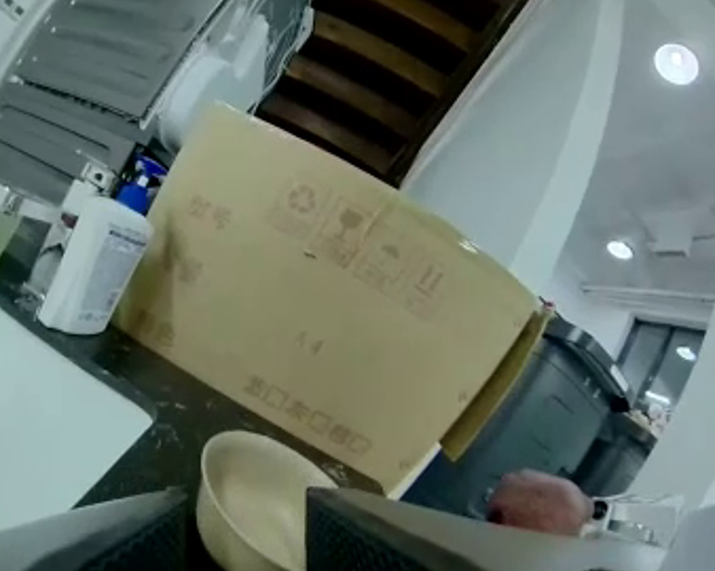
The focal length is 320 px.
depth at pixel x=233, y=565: 12 centimeters.
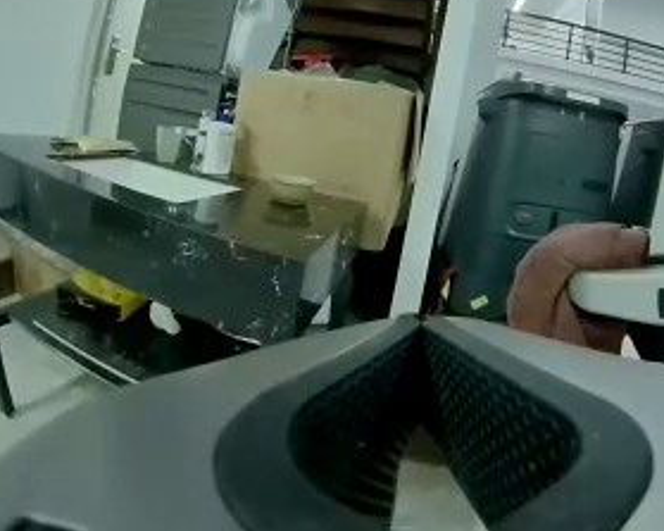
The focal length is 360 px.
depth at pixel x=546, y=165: 109 centimeters.
